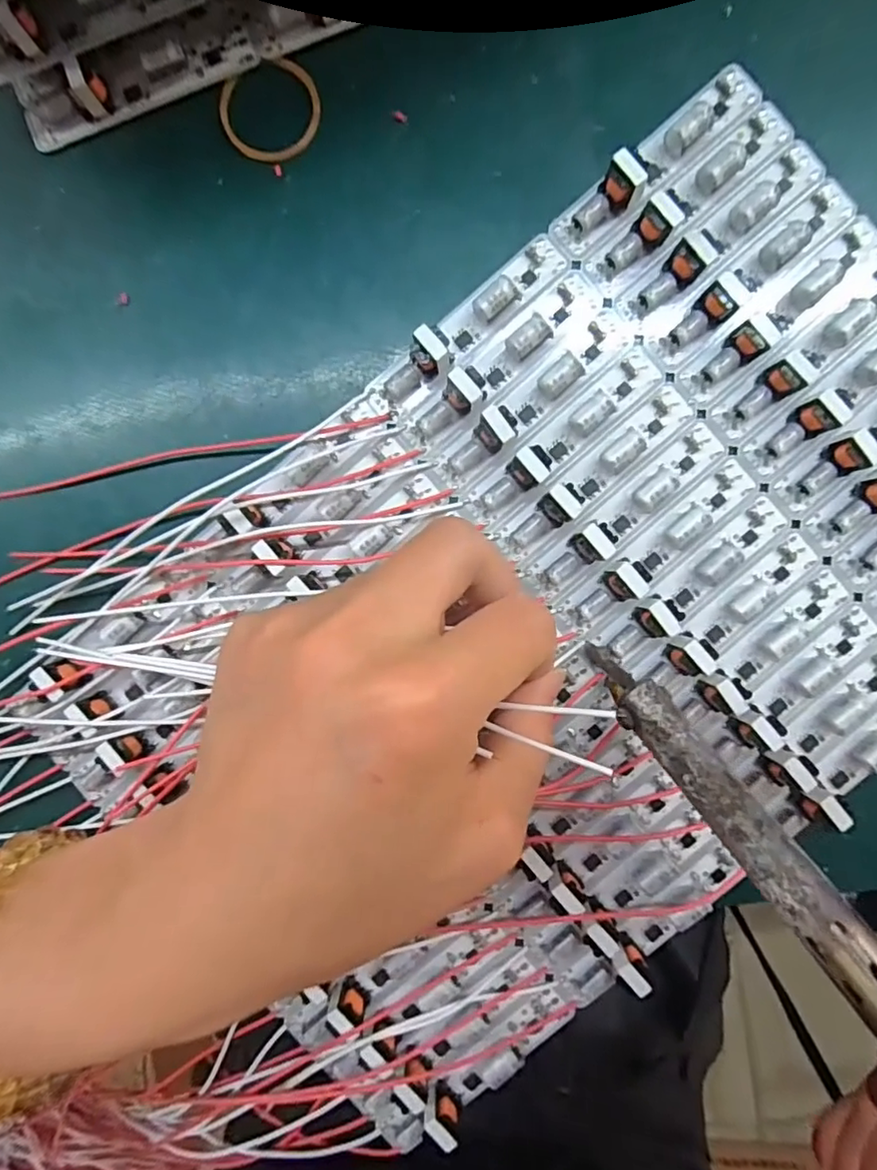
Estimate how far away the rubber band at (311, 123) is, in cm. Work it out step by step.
Edge pixels: (272, 60), (272, 167)
True size: about 3.3 cm
Size in pixels = 167 - 60 = 107 px
Focal length: about 570 px
Depth = focal length * true size / size in pixels = 570 * 3.3 / 107 = 17.6 cm
